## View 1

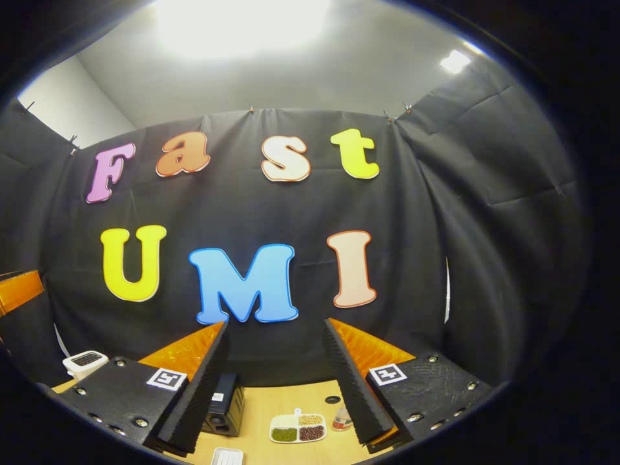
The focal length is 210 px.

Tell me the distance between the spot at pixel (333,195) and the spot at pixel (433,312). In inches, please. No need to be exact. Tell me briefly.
26 inches or so.
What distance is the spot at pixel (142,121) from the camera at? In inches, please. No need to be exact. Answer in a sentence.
The spot at pixel (142,121) sits about 53 inches away.
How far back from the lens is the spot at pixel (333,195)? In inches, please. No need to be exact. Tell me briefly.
Looks like 29 inches.
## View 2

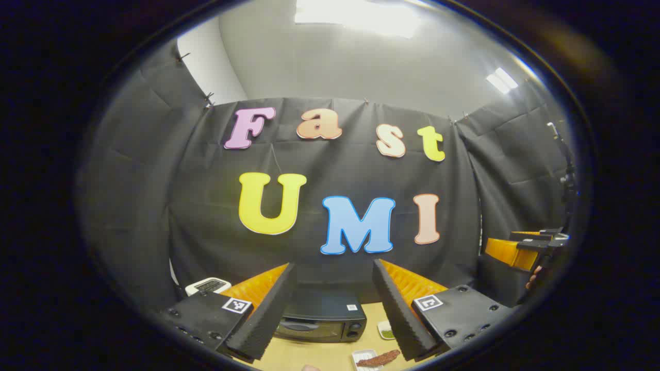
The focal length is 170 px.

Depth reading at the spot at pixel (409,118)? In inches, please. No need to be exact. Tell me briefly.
38 inches, roughly.
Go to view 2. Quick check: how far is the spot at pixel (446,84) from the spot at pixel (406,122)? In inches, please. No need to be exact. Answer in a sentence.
I get 58 inches.
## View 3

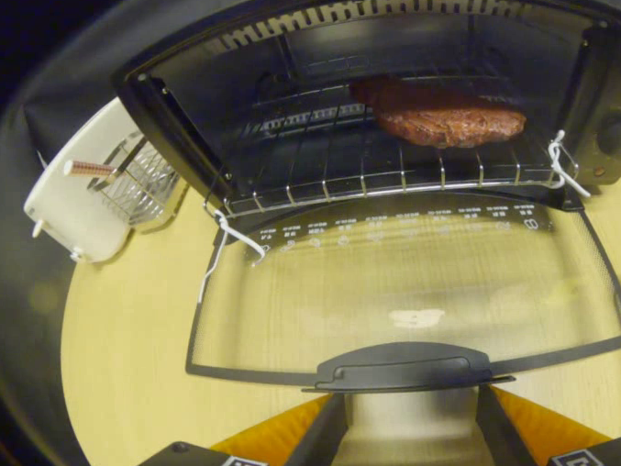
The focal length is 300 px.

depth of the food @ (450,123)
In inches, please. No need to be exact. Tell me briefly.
Maybe 6 inches.
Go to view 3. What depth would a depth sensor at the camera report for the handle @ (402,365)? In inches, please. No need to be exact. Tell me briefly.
5 inches or so.
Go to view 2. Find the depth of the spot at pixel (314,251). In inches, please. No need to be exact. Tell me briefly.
About 27 inches from the camera.
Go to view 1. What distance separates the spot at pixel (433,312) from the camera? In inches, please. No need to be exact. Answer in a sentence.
I'd estimate 26 inches.
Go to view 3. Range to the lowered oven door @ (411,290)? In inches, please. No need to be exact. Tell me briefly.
7 inches.
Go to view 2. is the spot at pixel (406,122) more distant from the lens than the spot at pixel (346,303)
yes
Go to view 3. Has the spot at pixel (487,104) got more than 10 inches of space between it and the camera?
no
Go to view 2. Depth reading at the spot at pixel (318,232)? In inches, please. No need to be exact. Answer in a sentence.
I'd say 28 inches.
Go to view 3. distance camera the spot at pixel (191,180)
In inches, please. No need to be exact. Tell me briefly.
Maybe 8 inches.
